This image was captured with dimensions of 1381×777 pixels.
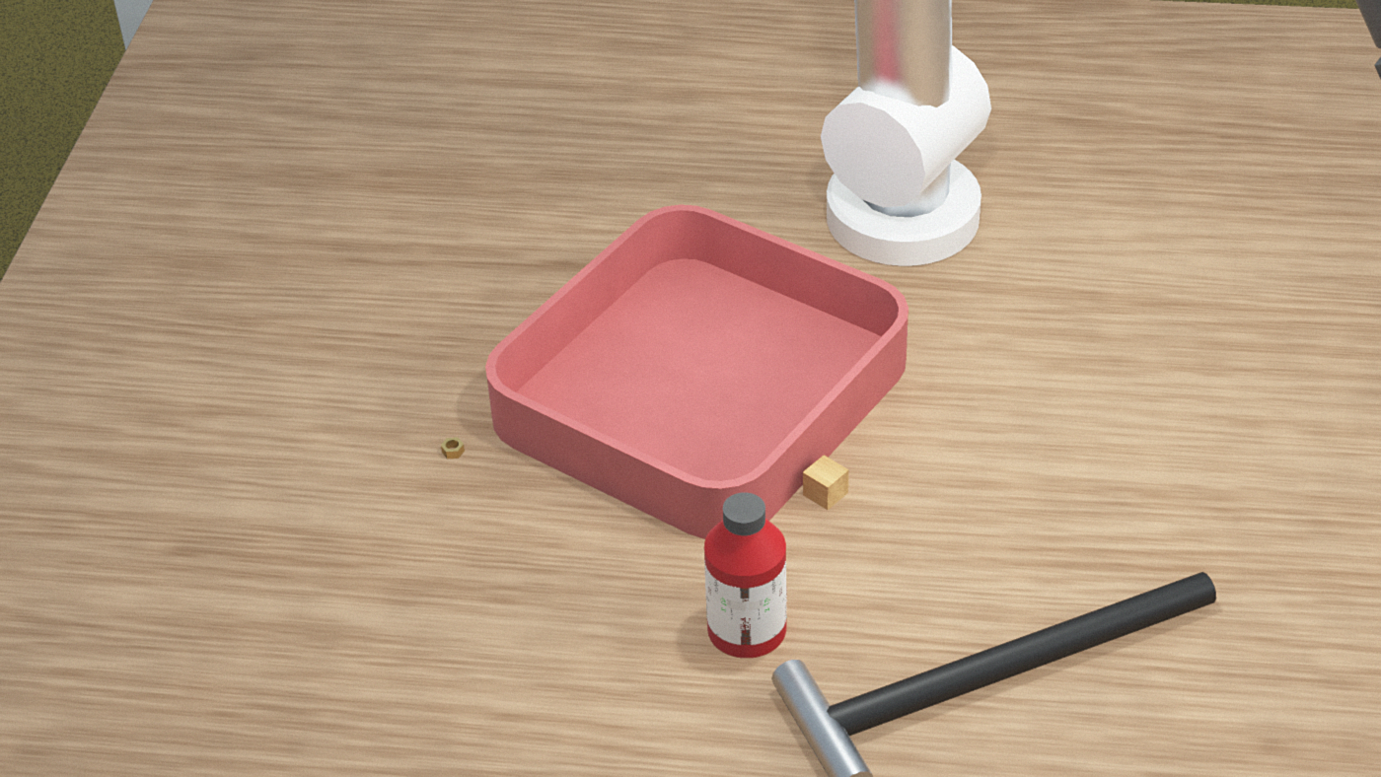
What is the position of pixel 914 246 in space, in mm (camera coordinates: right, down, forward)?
(194, -123, 1973)

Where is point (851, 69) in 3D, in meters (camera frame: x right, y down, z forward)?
(0.156, -0.309, 2.215)

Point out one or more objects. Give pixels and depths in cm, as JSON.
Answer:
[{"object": "bin", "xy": [697, 366], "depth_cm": 190.2}, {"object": "bottle", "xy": [746, 580], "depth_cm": 161.3}]

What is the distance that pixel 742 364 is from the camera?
1902 mm

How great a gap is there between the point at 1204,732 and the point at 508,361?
2.053ft

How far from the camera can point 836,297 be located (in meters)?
1.927

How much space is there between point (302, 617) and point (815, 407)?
0.424m

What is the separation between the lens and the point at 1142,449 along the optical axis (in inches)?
71.53

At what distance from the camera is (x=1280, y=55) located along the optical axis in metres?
2.208

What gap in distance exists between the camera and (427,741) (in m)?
1.624

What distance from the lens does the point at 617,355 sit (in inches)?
75.41

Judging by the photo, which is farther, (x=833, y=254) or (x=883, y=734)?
(x=833, y=254)

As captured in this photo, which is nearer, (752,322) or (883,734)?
(883,734)

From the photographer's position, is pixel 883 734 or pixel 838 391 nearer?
pixel 883 734

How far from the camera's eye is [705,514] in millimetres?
1741

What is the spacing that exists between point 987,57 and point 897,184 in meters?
0.341

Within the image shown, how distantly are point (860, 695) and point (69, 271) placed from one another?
2.790 feet

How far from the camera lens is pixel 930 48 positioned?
188.0 cm
